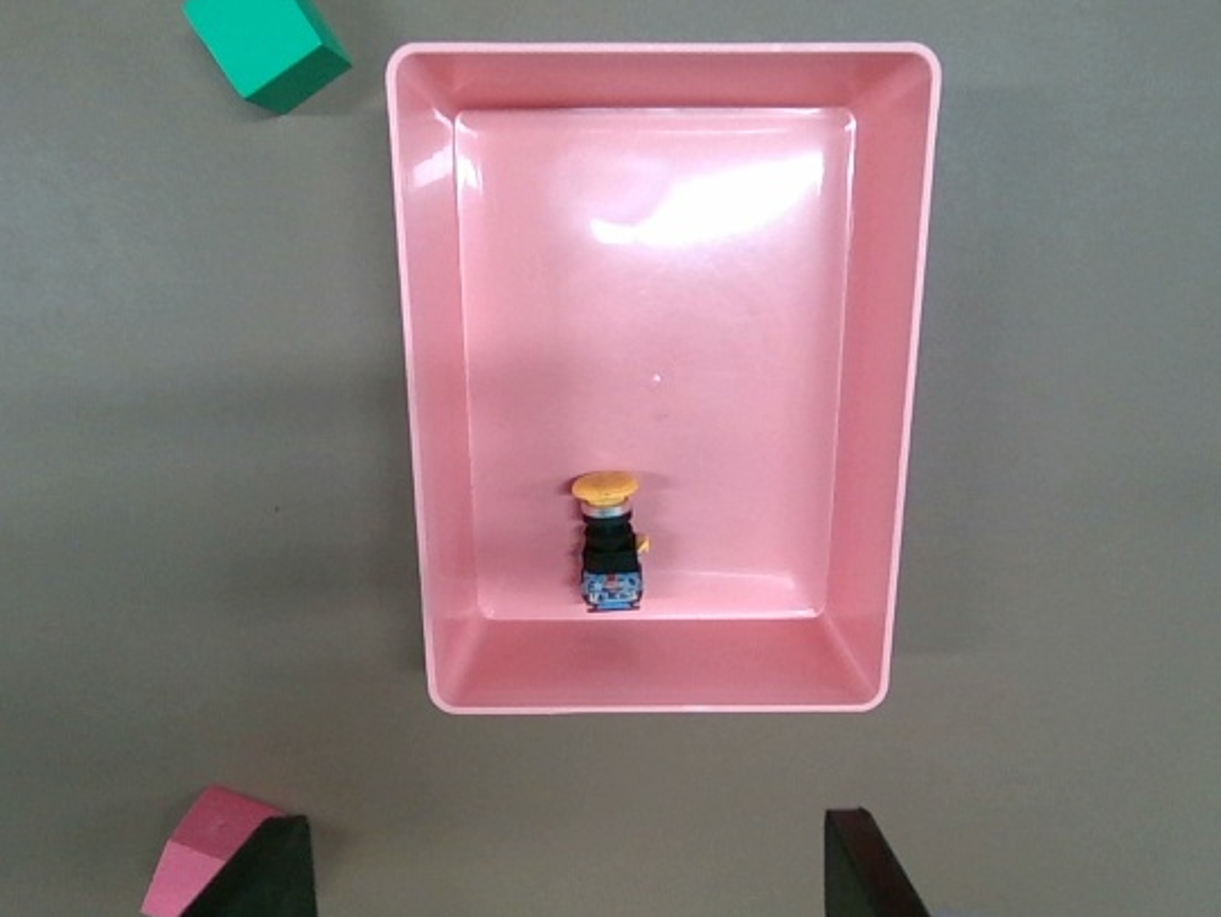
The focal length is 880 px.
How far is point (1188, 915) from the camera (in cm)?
62.3
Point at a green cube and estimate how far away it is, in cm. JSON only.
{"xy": [257, 21], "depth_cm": 41.3}
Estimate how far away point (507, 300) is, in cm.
49.8
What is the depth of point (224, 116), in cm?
47.1
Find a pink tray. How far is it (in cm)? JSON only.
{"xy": [663, 244], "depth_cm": 49.0}
